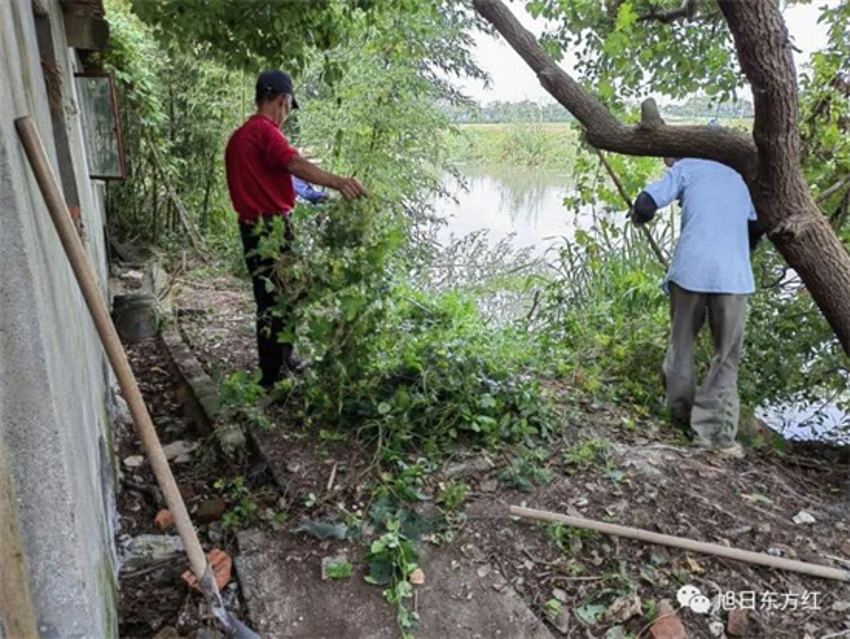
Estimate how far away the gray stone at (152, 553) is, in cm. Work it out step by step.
Edges: (120, 559), (181, 541)
Physical span ≈ 25.7 cm
Span in the image = √((181 − 120)² + (559 − 541)²) = 64 px
Focal length ≈ 630 px
Depth = focal length × physical span ÷ span in the image = 630 × 25.7 ÷ 64 = 253.0 cm
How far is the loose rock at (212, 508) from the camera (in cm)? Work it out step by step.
Edges: (196, 509), (225, 509)
Physical span ≈ 13.1 cm
Span in the image = 225 − 196 = 29 px
Depth = focal length × physical span ÷ span in the image = 630 × 13.1 ÷ 29 = 284.6 cm
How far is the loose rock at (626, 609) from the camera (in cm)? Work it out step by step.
Edges: (605, 615), (641, 602)
Physical span ≈ 14.3 cm
Span in the image = √((641 − 605)² + (615 − 602)²) = 38 px
Depth = focal length × physical span ÷ span in the image = 630 × 14.3 ÷ 38 = 237.1 cm
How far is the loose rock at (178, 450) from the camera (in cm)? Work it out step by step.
Edges: (163, 446), (196, 446)
Physical span ≈ 18.5 cm
Span in the image = 196 − 163 = 33 px
Depth = focal length × physical span ÷ span in the image = 630 × 18.5 ÷ 33 = 353.2 cm
